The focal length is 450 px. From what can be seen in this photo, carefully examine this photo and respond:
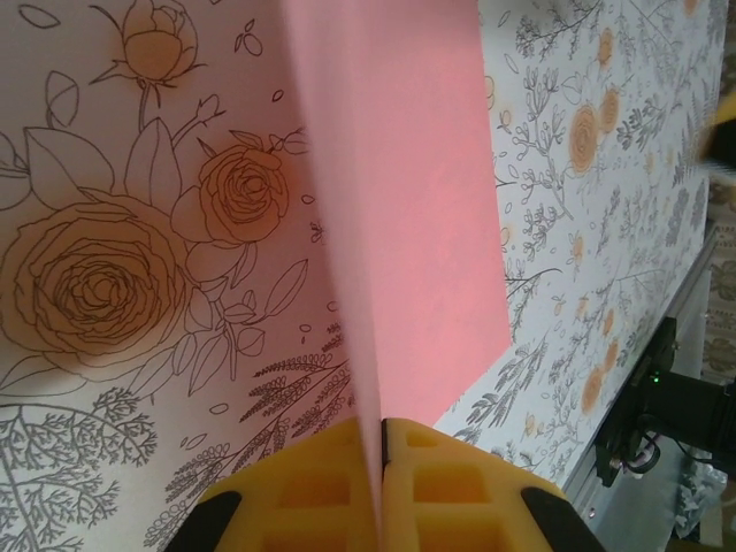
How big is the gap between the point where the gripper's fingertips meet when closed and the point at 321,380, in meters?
0.06

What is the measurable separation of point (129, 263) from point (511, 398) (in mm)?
218

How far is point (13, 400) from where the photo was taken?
3.64 inches

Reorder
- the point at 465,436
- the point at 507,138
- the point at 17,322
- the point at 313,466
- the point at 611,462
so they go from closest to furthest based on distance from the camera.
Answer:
the point at 313,466 < the point at 17,322 < the point at 507,138 < the point at 465,436 < the point at 611,462

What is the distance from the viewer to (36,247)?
0.09 m

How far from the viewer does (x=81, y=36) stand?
0.294 ft

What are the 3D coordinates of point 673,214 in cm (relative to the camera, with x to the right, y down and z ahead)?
(29.7, -6.1, 43.8)

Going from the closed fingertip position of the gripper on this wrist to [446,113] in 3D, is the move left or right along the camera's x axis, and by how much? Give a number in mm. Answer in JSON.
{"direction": "right", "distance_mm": 27}

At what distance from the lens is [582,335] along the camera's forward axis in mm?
319

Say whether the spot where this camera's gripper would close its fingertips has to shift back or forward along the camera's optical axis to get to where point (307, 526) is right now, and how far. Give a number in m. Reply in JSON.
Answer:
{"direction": "back", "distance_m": 0.037}

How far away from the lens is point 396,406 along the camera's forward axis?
183 mm

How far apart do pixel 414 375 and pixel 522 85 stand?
14.2 cm

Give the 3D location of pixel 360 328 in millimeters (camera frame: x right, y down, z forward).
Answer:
(-4, 18, 161)

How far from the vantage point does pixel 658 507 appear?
0.68 m

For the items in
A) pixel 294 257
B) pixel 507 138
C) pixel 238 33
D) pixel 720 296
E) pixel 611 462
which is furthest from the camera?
pixel 720 296

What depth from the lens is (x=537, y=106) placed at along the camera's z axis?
220mm

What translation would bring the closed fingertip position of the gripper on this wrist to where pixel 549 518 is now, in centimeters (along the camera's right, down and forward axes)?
(2.0, -0.4, -3.8)

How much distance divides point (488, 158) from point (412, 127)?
52 millimetres

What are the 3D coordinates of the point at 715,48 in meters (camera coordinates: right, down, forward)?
(0.339, -0.225, 0.438)

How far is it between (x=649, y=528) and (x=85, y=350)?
0.81 meters

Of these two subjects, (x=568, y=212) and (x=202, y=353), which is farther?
(x=568, y=212)

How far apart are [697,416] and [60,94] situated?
497 millimetres

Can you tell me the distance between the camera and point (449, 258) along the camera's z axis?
0.19m

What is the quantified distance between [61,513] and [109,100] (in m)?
0.09

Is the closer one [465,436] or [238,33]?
[238,33]

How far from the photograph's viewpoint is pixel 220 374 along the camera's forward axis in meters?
0.12

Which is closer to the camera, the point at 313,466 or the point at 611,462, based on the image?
the point at 313,466
